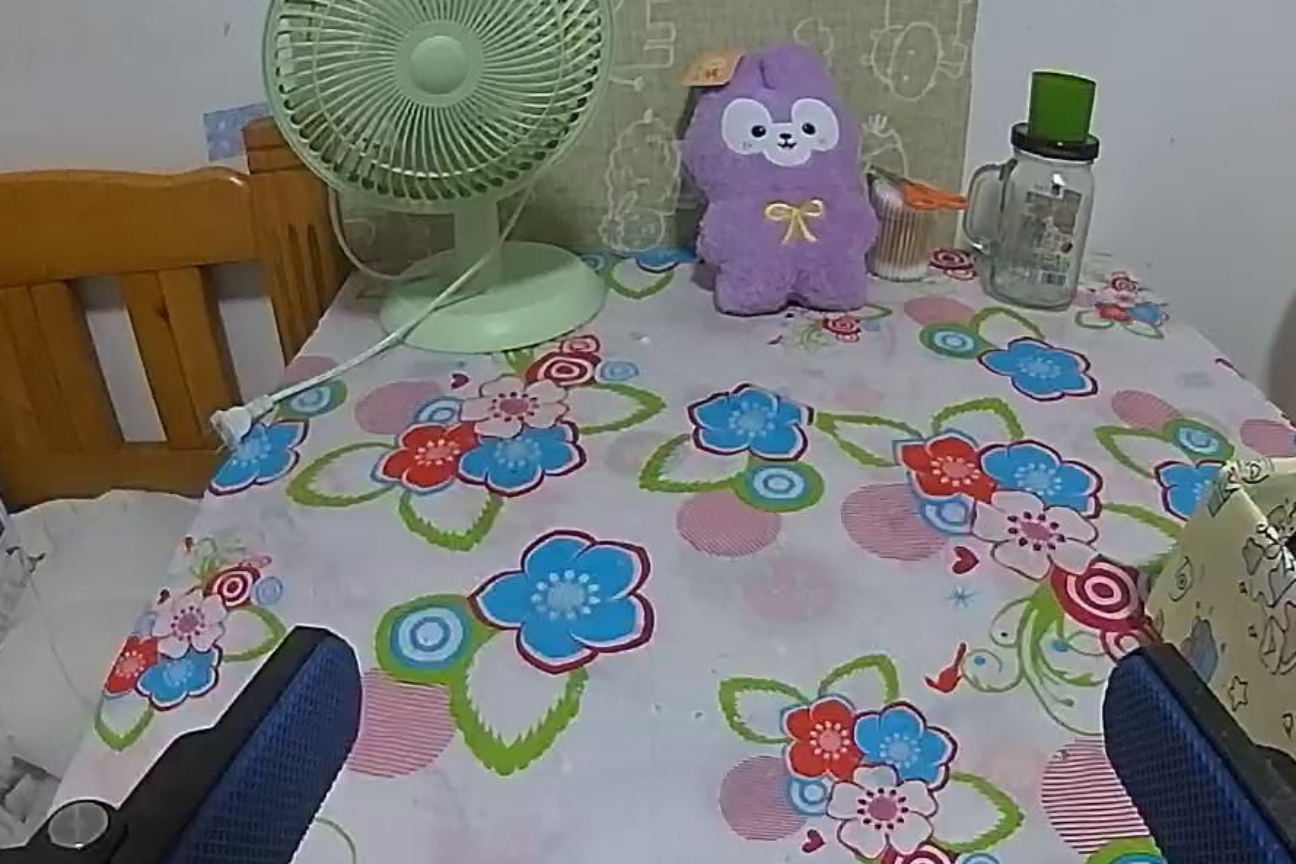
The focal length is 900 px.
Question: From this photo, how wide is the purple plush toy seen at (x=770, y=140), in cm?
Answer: It measures about 12 centimeters.

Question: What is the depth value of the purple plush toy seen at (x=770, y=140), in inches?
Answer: The purple plush toy seen at (x=770, y=140) sits about 26 inches away.

